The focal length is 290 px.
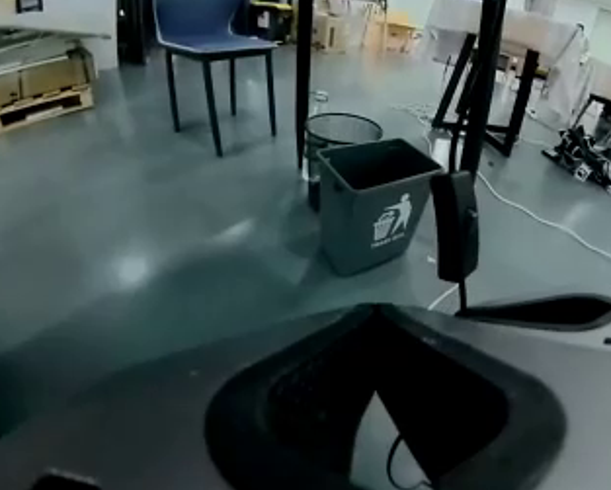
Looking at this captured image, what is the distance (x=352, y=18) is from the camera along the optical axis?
325.6 centimetres

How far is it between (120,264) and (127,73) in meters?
2.10

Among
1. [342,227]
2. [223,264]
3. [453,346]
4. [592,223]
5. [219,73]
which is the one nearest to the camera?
[453,346]

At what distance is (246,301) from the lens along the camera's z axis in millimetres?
711

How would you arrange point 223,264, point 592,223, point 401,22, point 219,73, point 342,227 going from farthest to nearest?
point 401,22
point 219,73
point 592,223
point 223,264
point 342,227

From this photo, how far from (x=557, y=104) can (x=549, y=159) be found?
1.853ft

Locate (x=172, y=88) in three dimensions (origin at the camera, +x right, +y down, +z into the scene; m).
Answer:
(-0.627, -0.660, 1.183)

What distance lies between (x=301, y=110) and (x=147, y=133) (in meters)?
0.84

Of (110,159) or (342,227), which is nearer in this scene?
(342,227)

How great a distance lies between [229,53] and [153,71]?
1.59 metres

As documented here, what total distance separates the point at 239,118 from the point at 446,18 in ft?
3.82

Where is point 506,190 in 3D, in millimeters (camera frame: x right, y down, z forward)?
(851, -197, 1063)

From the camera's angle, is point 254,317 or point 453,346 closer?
point 453,346

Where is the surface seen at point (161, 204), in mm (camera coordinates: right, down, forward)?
(-472, -115, 944)

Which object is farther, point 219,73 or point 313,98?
point 219,73

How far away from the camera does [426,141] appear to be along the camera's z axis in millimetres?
1376

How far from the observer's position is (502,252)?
32.00 inches

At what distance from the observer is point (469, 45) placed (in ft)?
3.57

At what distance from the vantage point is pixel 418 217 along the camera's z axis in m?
0.70

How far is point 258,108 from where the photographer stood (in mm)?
1564

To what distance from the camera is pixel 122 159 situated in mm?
1129

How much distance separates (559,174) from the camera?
3.858 ft

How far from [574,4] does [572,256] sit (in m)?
5.32
